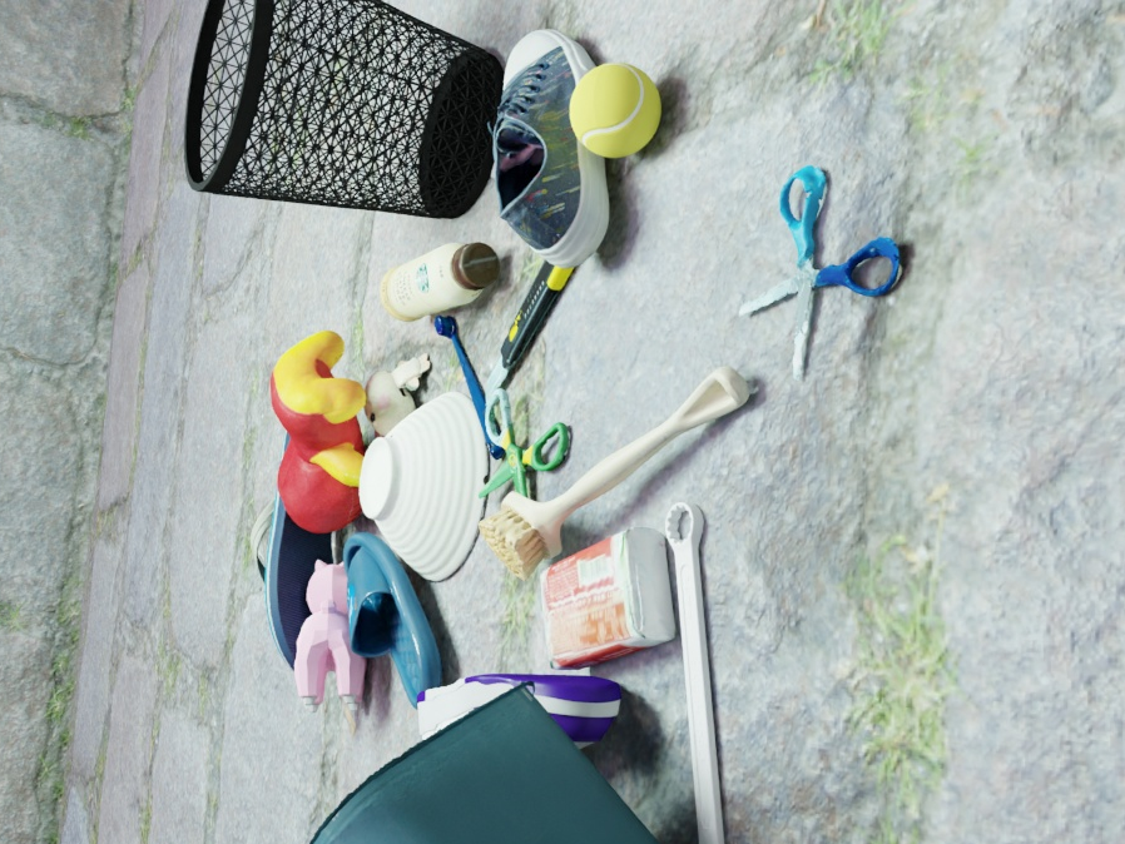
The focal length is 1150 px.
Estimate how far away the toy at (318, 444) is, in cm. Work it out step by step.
Opposite edges: (318, 331), (318, 534)
Real size parallel to the image plane ≈ 20.7 cm
Size in the image = 534 - 331 = 203 px
Depth = focal length * real size / size in the image = 1150 * 20.7 / 203 = 117.3 cm
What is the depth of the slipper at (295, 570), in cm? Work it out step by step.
Opposite edges: (331, 534), (284, 660)
Real size parallel to the image plane ≈ 14.6 cm
Size in the image = sqrt((331 - 284)^2 + (660 - 534)^2) = 134 px
Depth = focal length * real size / size in the image = 1150 * 14.6 / 134 = 125.3 cm
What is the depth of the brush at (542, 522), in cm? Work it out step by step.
Opposite edges: (495, 556), (729, 367)
Real size parallel to the image plane ≈ 20.8 cm
Size in the image = sqrt((729 - 495)^2 + (556 - 367)^2) = 301 px
Depth = focal length * real size / size in the image = 1150 * 20.8 / 301 = 79.5 cm
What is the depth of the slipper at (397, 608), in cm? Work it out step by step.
Opposite edges: (347, 538), (418, 699)
Real size parallel to the image plane ≈ 16.3 cm
Size in the image = sqrt((418 - 347)^2 + (699 - 538)^2) = 176 px
Depth = focal length * real size / size in the image = 1150 * 16.3 / 176 = 106.5 cm
